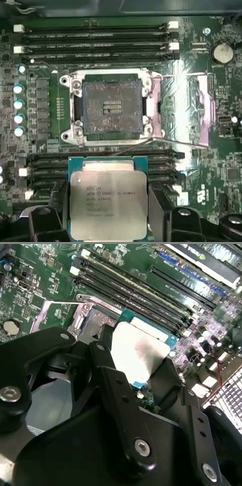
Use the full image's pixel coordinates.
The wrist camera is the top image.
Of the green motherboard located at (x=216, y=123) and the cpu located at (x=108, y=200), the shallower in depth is the cpu.
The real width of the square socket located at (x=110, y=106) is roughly 3.5 inches.
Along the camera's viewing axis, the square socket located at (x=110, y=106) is 10.6 inches out.
